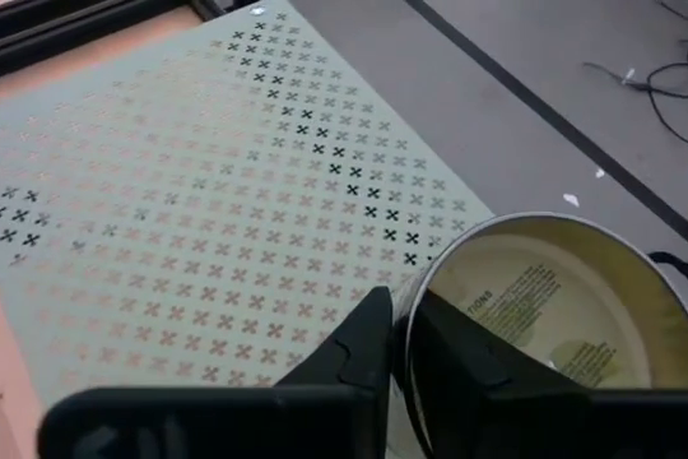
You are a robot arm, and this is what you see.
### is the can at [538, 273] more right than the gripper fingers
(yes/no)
yes

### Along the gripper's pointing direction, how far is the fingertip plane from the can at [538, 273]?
1.2 cm ahead.

